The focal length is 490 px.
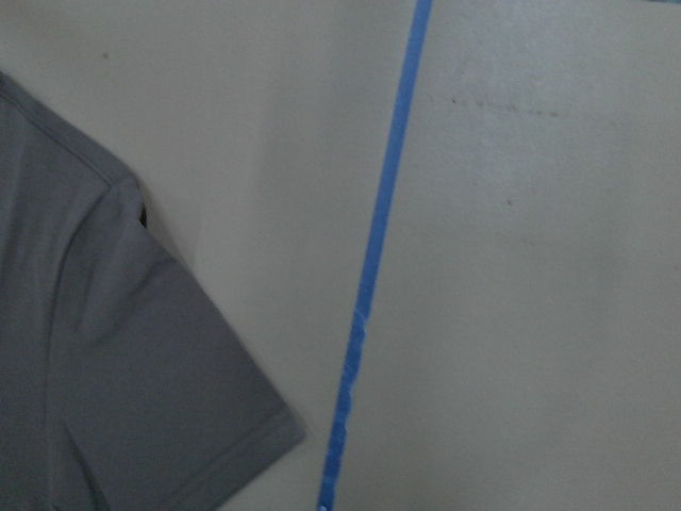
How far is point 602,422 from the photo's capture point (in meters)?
0.263

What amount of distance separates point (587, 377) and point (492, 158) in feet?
0.438

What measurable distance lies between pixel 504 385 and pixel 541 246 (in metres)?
0.081

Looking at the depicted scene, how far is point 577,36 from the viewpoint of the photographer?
29.2cm

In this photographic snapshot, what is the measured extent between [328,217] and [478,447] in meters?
0.156

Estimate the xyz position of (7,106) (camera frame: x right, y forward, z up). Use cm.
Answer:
(-23.1, 33.9, 10.2)

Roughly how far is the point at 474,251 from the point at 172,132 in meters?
0.205

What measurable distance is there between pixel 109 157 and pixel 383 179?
0.181m

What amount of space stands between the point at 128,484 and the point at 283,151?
8.74 inches

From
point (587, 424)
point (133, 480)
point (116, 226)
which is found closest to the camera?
point (587, 424)

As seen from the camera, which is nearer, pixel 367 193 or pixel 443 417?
pixel 443 417

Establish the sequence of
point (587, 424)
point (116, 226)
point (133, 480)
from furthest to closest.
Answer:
point (116, 226) → point (133, 480) → point (587, 424)

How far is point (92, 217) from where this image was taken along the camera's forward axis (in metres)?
0.319

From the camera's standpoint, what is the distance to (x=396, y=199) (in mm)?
294

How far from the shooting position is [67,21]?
341 mm

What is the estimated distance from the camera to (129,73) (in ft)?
1.081

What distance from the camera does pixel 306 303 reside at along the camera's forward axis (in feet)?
0.964

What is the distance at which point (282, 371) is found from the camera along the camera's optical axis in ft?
0.952

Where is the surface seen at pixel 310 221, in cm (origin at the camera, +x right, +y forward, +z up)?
(-1.9, 30.0, 1.9)

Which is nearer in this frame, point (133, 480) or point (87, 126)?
point (133, 480)

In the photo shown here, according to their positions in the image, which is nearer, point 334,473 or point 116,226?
point 334,473

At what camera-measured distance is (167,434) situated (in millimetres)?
294

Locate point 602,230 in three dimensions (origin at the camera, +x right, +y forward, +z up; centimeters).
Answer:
(14.7, 27.7, 1.3)
